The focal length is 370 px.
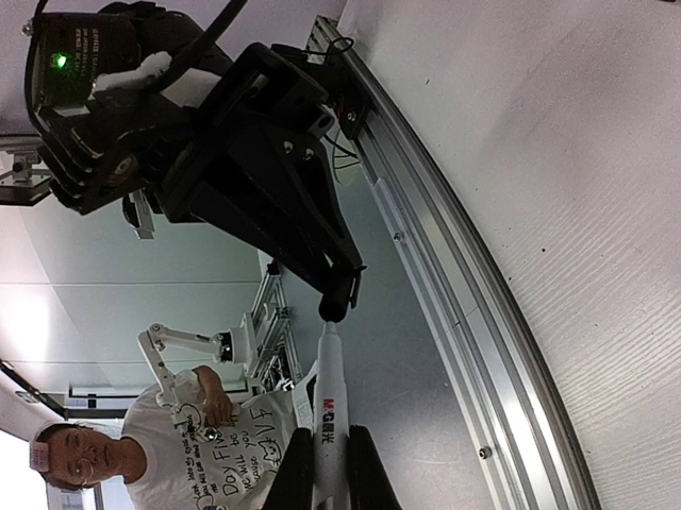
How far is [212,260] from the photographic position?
69.27 inches

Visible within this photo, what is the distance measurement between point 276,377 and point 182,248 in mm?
922

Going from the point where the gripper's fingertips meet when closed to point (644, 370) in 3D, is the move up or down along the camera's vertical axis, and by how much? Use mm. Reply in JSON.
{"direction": "down", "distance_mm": 21}

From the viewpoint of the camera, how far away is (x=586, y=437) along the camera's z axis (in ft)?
0.654

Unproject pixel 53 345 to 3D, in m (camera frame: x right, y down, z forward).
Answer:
(-2.094, 0.672, 2.147)

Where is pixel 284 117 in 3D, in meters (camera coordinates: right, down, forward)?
(-0.024, -0.070, 0.174)

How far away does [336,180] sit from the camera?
571 millimetres

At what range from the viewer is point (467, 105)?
31.8cm

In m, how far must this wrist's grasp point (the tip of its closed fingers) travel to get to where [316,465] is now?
0.014

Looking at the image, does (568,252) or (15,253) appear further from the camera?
(15,253)

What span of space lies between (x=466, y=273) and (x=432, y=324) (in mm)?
69

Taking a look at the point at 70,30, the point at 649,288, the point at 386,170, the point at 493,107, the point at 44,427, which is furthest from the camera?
the point at 44,427

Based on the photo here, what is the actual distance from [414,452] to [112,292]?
1923mm

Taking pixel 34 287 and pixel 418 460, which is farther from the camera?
pixel 34 287

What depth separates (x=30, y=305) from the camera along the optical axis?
1.694m

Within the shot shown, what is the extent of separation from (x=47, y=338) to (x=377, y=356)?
267.1 centimetres

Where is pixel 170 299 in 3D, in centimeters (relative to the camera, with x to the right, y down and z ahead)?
(-92.4, 24.4, 194.6)

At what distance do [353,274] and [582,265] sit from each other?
0.173 m

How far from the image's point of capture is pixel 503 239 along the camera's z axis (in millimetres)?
287

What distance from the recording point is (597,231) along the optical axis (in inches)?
8.07

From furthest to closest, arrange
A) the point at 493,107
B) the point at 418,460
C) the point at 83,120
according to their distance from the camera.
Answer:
the point at 418,460, the point at 493,107, the point at 83,120

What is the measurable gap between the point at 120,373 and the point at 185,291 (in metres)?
1.566

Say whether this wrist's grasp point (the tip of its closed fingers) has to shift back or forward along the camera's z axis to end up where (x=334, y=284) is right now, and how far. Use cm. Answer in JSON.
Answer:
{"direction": "forward", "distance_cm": 6.6}

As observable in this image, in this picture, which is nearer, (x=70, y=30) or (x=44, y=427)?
(x=70, y=30)

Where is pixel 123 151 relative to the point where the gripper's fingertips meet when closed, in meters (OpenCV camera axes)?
(-0.065, -0.083, 0.001)

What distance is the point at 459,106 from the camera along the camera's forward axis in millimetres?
328

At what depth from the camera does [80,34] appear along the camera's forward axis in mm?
131
